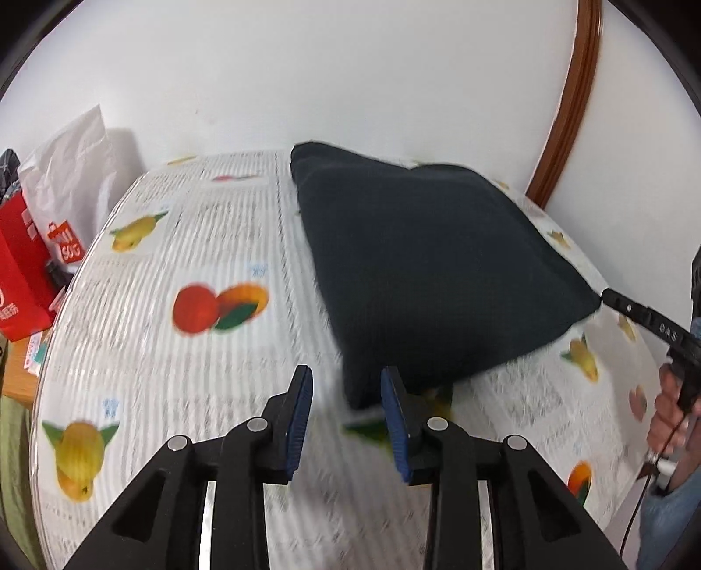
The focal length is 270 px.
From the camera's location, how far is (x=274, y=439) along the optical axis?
0.236ft

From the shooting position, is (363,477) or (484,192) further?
(484,192)

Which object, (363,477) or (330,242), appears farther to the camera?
(330,242)

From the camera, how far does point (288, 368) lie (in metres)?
0.177

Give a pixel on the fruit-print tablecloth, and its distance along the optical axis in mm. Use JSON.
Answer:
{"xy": [197, 372], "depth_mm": 162}

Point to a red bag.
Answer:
[20, 271]

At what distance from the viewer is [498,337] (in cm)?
16.7

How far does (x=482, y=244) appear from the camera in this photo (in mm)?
207

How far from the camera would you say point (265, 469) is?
6.2cm

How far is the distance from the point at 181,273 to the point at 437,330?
0.221 metres

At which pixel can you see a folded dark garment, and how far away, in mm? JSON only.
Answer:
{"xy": [430, 263], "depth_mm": 184}

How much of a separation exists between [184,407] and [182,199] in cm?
27.5

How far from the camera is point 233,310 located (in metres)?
0.201

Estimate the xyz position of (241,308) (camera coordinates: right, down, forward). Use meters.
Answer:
(-0.084, 0.004, 0.202)

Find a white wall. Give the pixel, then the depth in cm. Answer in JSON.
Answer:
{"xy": [351, 79], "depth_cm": 36.0}

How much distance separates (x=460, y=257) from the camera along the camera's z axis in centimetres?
19.3

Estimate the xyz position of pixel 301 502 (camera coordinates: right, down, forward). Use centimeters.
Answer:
(-2.6, 11.2, 12.1)

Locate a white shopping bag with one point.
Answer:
[73, 192]

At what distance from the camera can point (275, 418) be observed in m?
0.081

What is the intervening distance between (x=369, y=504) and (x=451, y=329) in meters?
0.118

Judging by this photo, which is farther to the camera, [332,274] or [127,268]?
[127,268]

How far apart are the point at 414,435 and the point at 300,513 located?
0.340 ft
